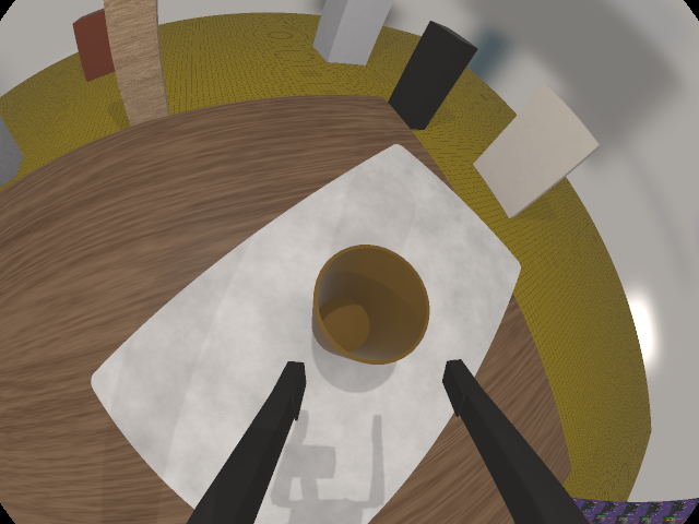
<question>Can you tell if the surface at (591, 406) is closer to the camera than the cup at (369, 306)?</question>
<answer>no</answer>
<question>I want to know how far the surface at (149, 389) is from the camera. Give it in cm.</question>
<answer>18.2 centimeters</answer>
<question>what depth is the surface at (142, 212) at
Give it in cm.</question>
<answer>24.8 centimeters</answer>
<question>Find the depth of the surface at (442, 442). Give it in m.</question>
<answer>0.243 meters</answer>
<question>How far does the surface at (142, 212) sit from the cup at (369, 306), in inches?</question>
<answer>11.5 inches</answer>
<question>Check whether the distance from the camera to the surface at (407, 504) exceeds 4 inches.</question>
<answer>yes</answer>
